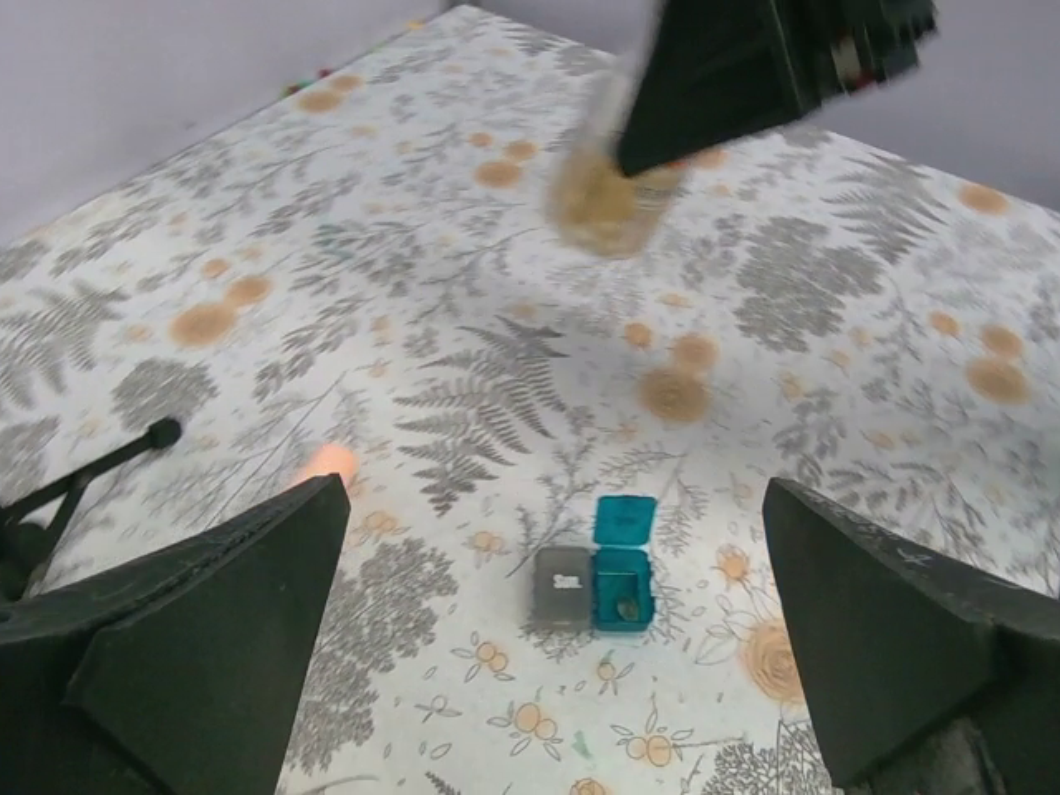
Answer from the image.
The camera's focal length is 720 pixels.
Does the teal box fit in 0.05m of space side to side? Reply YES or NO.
YES
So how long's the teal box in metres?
0.065m
